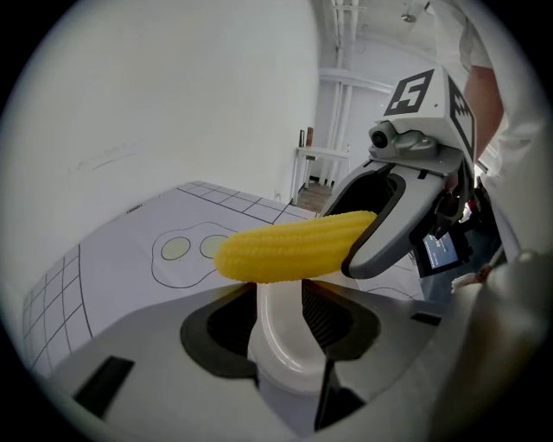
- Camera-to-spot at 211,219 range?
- 22.1 centimeters
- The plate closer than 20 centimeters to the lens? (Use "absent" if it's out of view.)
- Yes
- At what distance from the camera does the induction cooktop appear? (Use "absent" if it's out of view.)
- absent
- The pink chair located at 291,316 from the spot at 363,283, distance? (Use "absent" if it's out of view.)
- absent
